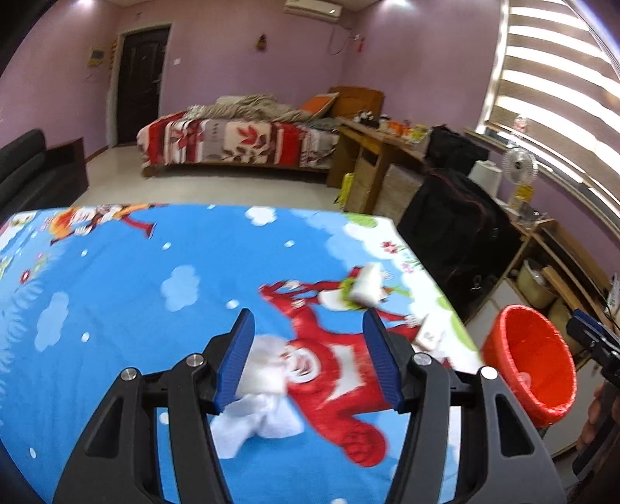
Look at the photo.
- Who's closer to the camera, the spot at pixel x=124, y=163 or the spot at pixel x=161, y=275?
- The spot at pixel x=161, y=275
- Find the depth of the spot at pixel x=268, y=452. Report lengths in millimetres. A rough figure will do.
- 156 mm
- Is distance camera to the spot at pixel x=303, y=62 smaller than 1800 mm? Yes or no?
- No
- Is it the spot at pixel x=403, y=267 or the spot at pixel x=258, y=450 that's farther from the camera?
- The spot at pixel x=403, y=267
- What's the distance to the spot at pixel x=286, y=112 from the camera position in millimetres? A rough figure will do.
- 2535 mm
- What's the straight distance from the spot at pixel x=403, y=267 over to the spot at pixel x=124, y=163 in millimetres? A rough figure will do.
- 3214 mm
